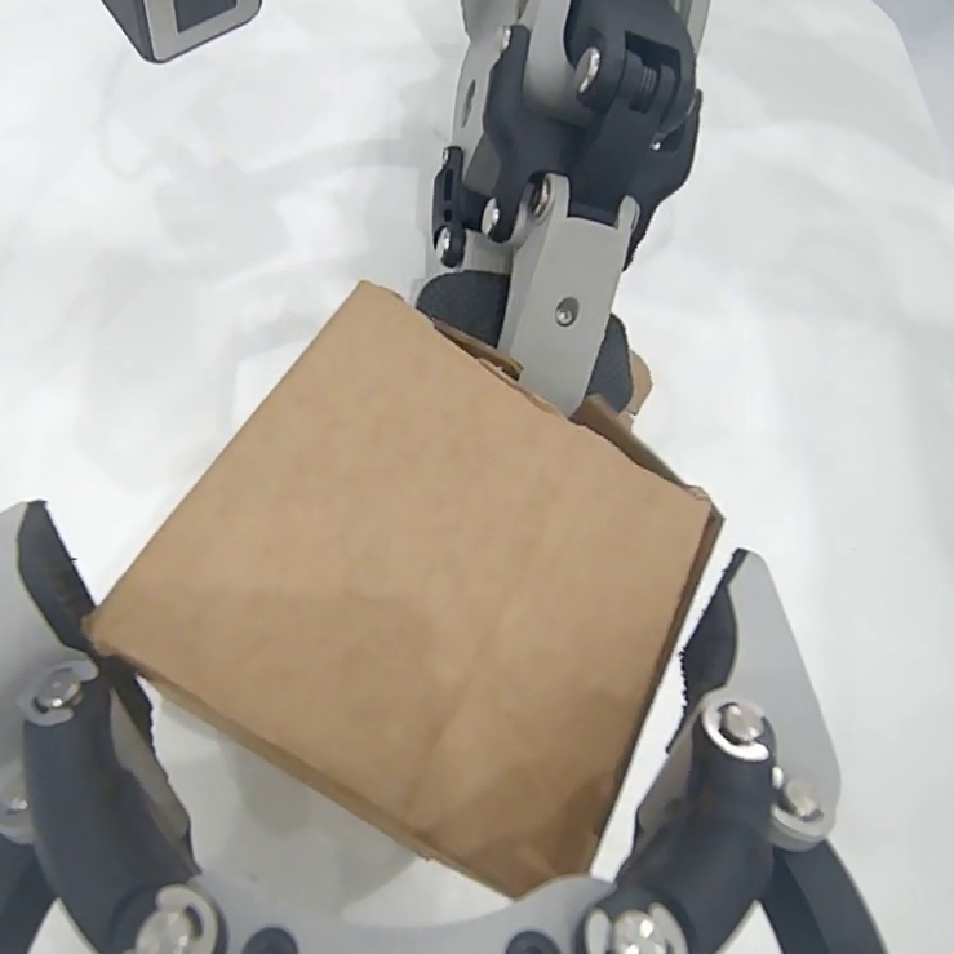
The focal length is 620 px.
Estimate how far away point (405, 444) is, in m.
0.106
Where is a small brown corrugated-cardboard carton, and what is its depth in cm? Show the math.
Position in the image: (422, 588)
Edges: (223, 452), (645, 710)
Size in pixels = sqrt((645 - 223)^2 + (710 - 452)^2) = 495 px
Physical size ≈ 8.2 cm
Depth = focal length * physical size / size in pixels = 620 * 8.2 / 495 = 10.3 cm
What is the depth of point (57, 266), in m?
0.192
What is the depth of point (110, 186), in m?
0.207
